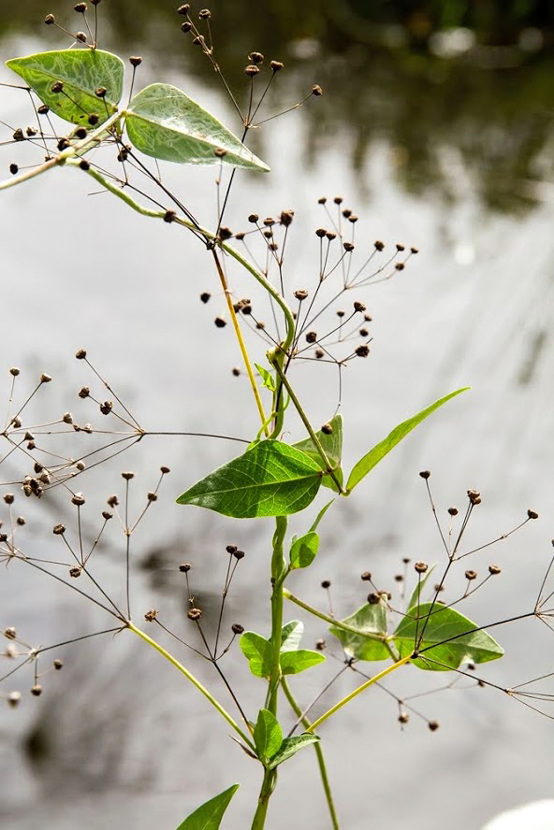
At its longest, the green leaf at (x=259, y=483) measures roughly 55 mm.
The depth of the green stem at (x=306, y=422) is 541 mm.
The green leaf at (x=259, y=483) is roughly 26 mm across.
